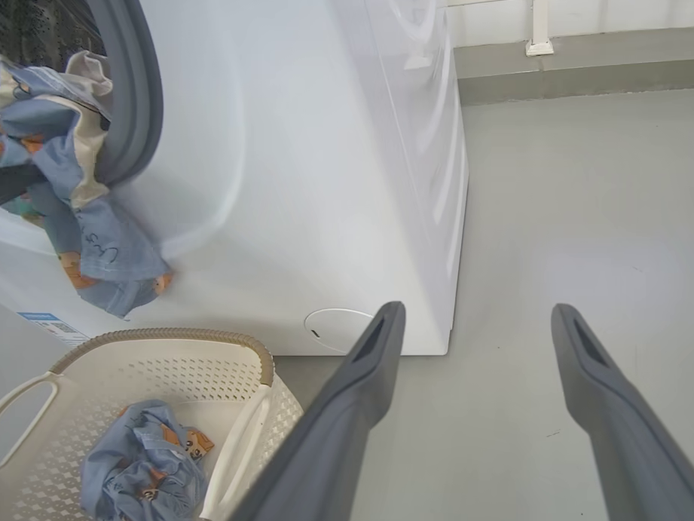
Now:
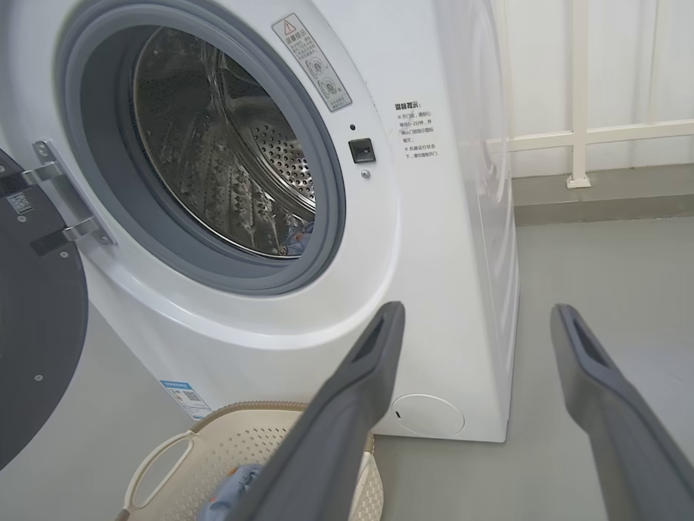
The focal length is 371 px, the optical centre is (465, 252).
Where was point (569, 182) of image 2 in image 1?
[528, 48]
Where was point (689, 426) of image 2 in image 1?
[653, 322]
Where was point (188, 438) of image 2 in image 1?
[48, 381]
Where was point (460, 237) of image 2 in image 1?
[339, 73]
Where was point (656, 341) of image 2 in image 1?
[620, 231]
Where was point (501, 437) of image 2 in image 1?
[442, 349]
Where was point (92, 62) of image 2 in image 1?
out of view
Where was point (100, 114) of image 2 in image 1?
out of view
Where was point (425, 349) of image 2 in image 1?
[327, 254]
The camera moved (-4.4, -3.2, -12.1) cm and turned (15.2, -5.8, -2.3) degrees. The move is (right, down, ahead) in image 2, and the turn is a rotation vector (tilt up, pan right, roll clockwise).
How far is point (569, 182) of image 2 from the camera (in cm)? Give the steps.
In image 1: (528, 48)
Lens distortion: small
With the camera's turn undone = (528, 48) rotated by (-15.2, 5.8, 2.3) degrees = (565, 162)
Shift in y = 162 − 182 = -20 px
Pixels from centre = 162 − 252 = -90 px
Depth = (focal length × move down − pixels from centre × move ahead) ÷ shift = (371 × (-3.2) − (-90) × (-12.1)) ÷ (-20) = (-1187.2 − 1089) ÷ (-20) = -2276.2 ÷ (-20) = 113.8 cm
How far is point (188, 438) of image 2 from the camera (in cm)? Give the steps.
In image 1: (48, 381)
Lens distortion: too large to triangulate
Depth ≈ 49.5 cm
